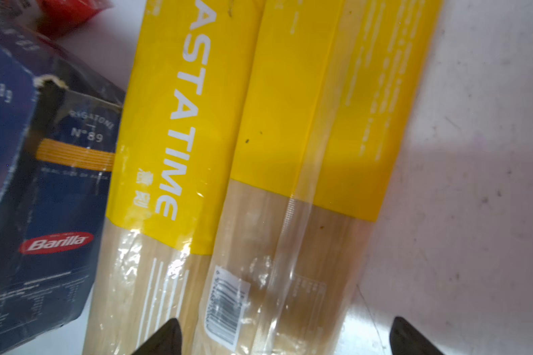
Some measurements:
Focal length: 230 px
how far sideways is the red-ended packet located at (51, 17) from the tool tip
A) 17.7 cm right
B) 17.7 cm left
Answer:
B
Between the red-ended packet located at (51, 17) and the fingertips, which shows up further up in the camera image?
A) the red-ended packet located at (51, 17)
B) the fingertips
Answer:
A
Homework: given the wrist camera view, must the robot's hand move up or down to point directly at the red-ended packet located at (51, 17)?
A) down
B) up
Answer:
B
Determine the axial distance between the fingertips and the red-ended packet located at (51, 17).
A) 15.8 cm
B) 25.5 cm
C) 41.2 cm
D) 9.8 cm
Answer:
A
